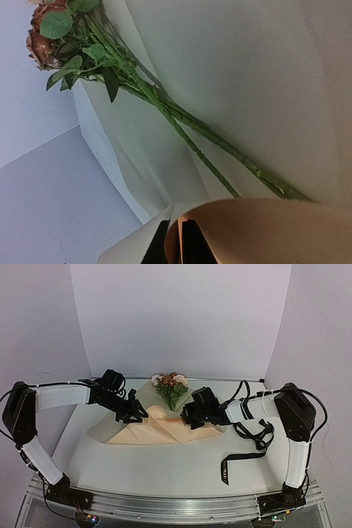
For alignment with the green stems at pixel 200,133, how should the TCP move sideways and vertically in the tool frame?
Jog 1.6 cm right and 0.4 cm up.
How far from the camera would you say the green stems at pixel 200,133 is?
16.7 cm or so.
